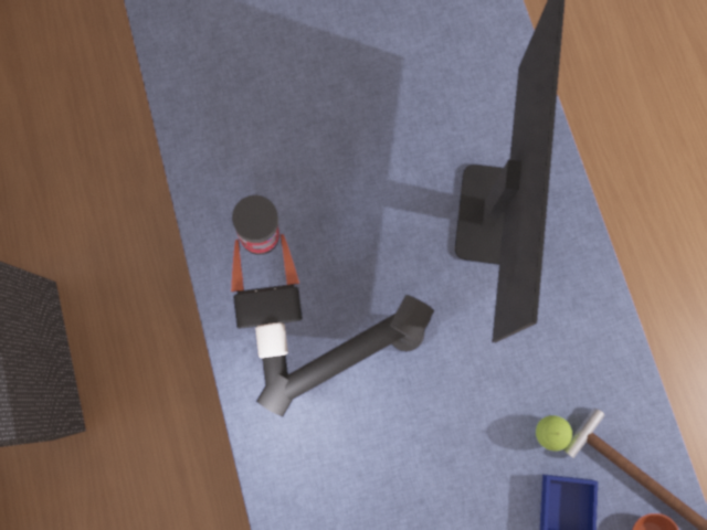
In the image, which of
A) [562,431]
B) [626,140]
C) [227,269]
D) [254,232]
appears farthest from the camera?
[626,140]

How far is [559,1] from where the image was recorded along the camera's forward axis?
111.8 centimetres

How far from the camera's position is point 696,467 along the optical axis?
2.091m

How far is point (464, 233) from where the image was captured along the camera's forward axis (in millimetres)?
1532

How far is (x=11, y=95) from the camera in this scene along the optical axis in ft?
7.825

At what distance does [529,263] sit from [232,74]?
889 millimetres

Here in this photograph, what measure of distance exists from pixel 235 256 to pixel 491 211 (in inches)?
20.50

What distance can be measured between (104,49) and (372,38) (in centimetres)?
120.3

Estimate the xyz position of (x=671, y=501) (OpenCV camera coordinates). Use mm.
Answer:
(633, 473, 1401)

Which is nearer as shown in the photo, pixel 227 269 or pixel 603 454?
pixel 603 454

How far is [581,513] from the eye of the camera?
55.98 inches

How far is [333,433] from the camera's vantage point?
147.0 centimetres

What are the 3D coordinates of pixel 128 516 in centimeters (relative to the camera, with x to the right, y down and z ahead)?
(-67.7, 75.6, 211.4)

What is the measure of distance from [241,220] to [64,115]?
1501mm

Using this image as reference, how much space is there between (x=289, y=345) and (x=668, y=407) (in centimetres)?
80.3

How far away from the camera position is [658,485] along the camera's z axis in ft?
4.623

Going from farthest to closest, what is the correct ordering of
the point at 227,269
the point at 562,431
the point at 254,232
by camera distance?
the point at 227,269
the point at 562,431
the point at 254,232

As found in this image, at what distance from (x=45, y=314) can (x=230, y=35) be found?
1.042 m

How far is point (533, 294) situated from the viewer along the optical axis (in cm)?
103.7

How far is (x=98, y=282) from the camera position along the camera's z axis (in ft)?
7.392

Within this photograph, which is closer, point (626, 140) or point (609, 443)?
point (609, 443)

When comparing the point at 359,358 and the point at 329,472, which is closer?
the point at 359,358

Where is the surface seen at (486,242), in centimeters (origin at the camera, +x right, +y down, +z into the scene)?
(28.9, -4.9, 152.7)
